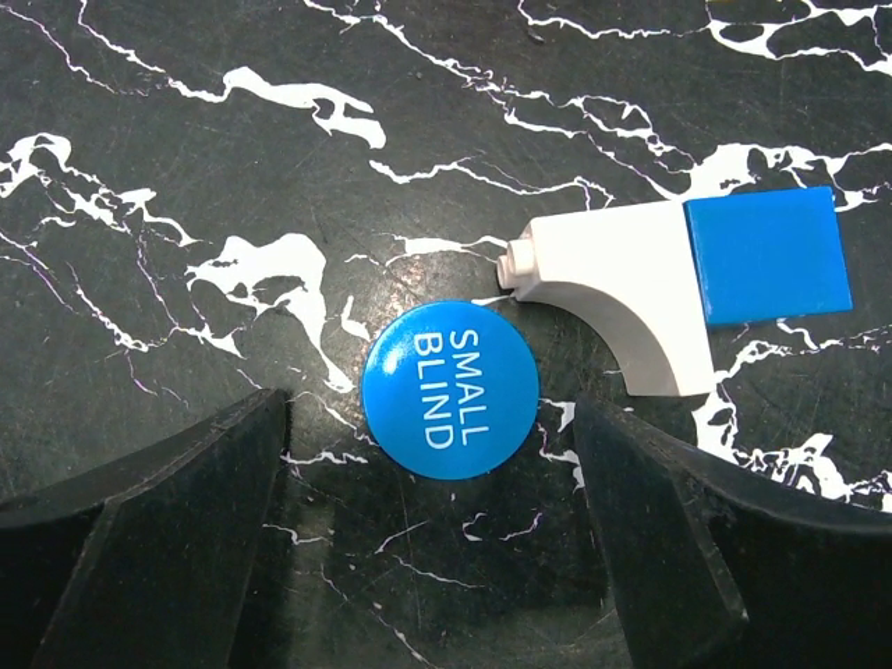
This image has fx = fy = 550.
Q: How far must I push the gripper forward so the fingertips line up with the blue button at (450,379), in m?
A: 0.007 m
